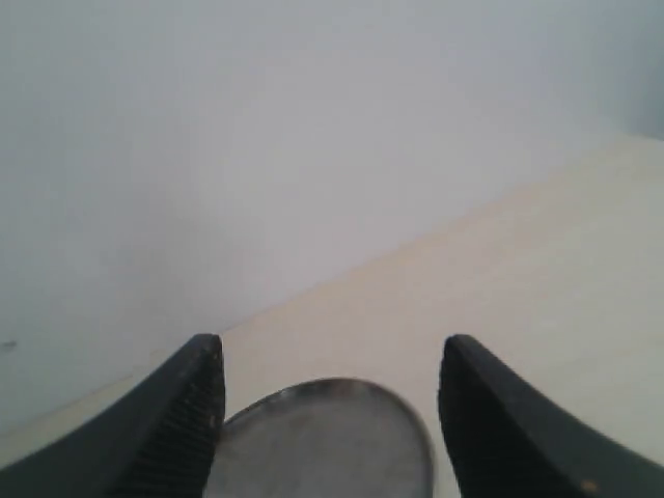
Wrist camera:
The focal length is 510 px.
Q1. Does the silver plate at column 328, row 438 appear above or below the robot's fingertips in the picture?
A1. below

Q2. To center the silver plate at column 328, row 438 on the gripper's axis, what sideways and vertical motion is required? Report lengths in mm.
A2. 1 millimeter left, 251 millimeters down

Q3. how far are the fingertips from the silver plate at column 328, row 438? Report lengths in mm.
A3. 355 millimeters

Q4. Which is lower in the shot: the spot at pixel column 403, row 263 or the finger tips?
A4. the finger tips

